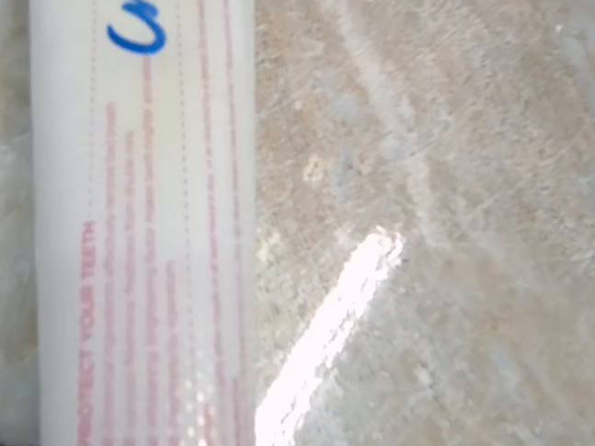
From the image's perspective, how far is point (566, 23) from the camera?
6.10 inches

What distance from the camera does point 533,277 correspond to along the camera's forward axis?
14.1 cm

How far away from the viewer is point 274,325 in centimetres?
11.8

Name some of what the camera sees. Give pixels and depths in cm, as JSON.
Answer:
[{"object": "white toothpaste tube", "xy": [144, 144], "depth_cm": 9.3}]

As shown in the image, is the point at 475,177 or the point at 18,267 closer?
the point at 18,267

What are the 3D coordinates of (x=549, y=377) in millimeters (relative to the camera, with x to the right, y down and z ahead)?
(46, 26, 139)

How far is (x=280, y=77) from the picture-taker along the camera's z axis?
4.90 inches

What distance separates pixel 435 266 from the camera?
13.3 centimetres

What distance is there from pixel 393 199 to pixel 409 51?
31 mm

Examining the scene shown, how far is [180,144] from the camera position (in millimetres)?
95

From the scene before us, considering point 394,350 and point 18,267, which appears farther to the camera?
point 394,350

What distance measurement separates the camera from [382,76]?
0.439ft

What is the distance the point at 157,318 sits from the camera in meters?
0.087

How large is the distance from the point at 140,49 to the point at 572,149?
0.325 ft

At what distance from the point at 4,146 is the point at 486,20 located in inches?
4.23

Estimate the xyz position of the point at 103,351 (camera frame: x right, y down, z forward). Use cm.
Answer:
(-2.6, 1.6, 8.3)

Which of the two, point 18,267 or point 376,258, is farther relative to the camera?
point 376,258
